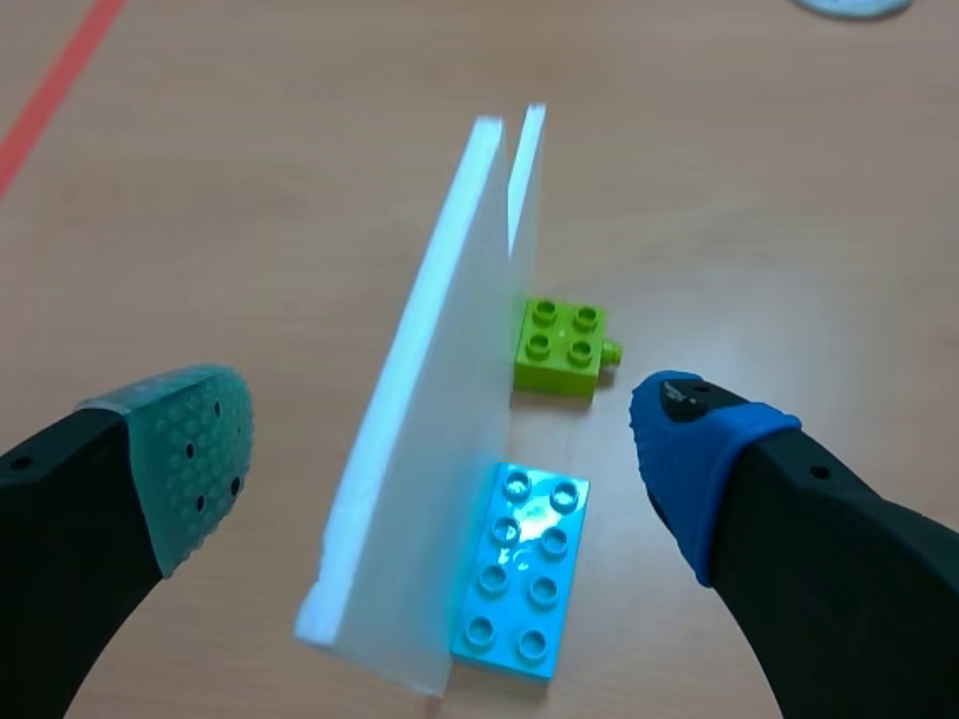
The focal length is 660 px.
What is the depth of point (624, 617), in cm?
22.3
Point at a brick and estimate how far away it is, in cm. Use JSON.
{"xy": [523, 570], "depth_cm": 20.8}
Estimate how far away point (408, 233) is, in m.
0.317
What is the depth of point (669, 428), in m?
0.112
